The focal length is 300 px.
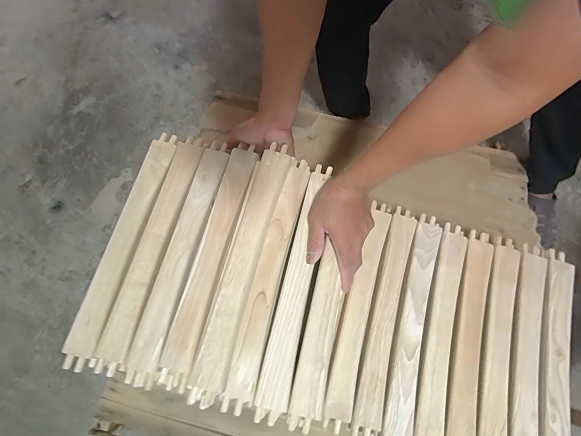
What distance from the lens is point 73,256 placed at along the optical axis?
844mm

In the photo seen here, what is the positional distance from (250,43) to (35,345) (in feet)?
3.610

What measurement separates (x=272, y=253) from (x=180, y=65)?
88.6cm

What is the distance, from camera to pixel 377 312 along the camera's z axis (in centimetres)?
54.3

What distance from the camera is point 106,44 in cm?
108.3

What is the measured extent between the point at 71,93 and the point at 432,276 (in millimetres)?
1225

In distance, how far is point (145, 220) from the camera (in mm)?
518

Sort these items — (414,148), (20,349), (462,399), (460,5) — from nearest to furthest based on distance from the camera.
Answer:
(414,148), (462,399), (20,349), (460,5)

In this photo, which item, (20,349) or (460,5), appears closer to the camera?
(20,349)

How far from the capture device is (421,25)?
113.0 centimetres

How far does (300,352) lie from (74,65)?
1.225 meters

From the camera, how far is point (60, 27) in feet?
3.668

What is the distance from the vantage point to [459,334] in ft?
1.730

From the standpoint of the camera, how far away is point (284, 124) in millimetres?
520

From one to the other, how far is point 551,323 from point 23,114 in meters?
1.493

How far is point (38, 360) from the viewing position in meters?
0.761

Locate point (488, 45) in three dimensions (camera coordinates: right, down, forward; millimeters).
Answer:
(168, -146, 259)

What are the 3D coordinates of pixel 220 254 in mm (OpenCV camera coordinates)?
(-113, 59, 494)

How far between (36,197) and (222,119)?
60.3 centimetres

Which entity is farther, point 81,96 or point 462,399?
point 81,96

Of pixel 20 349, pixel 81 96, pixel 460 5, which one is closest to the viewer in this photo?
pixel 20 349

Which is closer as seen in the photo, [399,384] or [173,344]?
[173,344]

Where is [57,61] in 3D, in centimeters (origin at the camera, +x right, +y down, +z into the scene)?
(-81.6, -54.8, 106.8)
